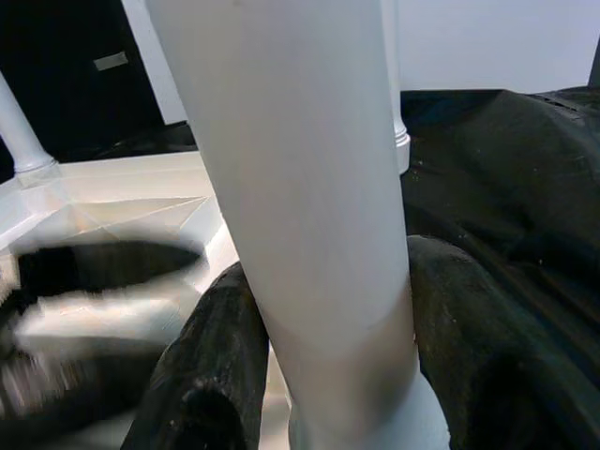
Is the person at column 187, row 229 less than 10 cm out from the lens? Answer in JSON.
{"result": null}
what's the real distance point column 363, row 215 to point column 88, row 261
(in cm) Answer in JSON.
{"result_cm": 11.7}
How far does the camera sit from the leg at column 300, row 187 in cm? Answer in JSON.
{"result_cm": 6.0}
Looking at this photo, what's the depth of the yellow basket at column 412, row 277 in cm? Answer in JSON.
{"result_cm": null}
